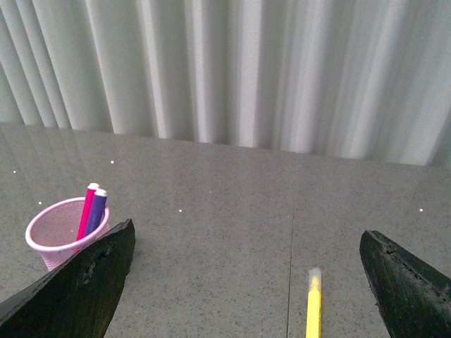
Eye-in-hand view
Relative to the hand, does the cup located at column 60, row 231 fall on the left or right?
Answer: Left.
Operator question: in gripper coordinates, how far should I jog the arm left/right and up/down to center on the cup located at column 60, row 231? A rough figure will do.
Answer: 21 centimetres left, 17 centimetres down.
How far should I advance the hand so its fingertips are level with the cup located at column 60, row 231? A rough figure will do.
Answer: Around 19 centimetres.
